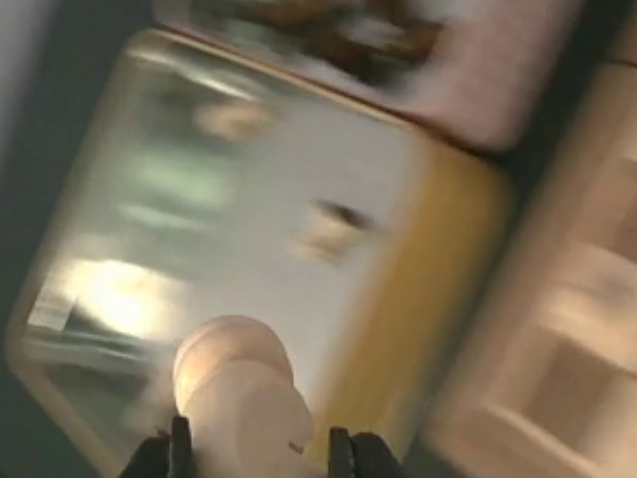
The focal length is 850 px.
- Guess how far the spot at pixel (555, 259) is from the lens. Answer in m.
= 0.286
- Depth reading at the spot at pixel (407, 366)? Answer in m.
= 0.328
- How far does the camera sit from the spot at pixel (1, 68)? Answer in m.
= 0.651
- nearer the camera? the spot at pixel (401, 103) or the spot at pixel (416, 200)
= spot at pixel (416, 200)
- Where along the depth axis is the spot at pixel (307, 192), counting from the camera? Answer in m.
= 0.390
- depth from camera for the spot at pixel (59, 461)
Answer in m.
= 0.475
